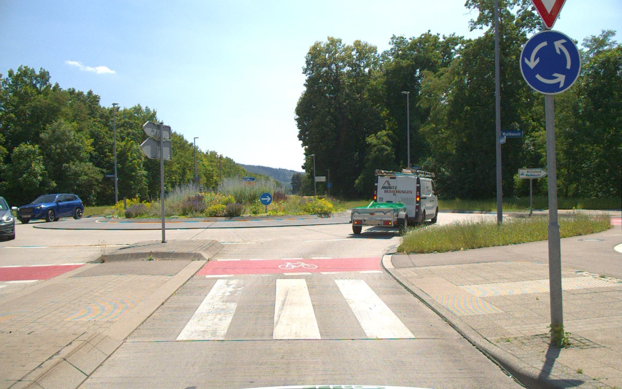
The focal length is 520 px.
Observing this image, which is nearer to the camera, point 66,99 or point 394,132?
point 66,99

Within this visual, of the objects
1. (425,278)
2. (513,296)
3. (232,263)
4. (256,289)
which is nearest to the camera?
(513,296)

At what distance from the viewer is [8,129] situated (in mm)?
66176

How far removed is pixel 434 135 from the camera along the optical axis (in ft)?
178

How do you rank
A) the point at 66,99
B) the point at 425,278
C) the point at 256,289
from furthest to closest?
the point at 66,99 → the point at 425,278 → the point at 256,289

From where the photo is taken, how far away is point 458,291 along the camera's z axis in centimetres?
757

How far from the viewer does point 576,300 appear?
22.0 feet

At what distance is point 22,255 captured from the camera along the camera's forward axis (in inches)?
533

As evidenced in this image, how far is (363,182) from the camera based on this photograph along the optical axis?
63623 millimetres

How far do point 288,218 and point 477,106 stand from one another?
33.9 meters

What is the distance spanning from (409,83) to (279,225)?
179 feet

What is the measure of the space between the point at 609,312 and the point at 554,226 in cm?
1061

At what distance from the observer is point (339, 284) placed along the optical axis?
858cm

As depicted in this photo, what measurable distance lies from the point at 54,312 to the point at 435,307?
4.76 meters

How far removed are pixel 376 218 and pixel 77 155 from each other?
172 ft

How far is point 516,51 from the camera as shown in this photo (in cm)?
515

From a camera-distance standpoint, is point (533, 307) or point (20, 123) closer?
point (533, 307)

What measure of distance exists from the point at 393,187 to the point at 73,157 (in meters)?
52.3

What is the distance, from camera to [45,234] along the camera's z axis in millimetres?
20000

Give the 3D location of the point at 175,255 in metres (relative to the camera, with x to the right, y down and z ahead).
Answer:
(-3.04, 1.32, 11.30)

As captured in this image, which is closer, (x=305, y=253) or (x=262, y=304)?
(x=262, y=304)

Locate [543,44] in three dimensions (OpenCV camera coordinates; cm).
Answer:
(218, -134, 501)

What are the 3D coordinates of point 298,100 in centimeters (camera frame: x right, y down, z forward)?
(-245, -1221, 7415)
